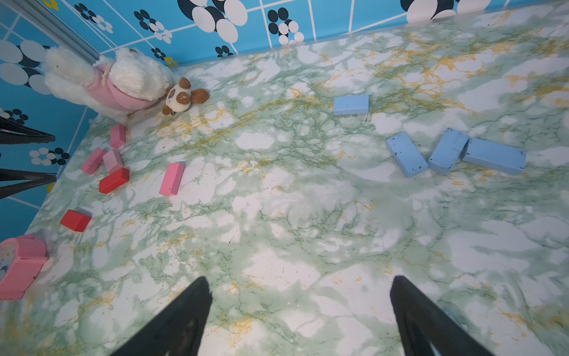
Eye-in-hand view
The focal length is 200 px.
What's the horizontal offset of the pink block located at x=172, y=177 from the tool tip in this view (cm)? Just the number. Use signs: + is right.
-24.2
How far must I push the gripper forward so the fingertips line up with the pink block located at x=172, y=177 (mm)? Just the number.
279
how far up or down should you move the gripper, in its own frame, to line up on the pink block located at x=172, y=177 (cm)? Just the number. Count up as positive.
-9.0
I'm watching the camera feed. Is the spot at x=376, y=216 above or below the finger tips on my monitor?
above
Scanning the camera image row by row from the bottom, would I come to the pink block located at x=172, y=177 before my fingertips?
no
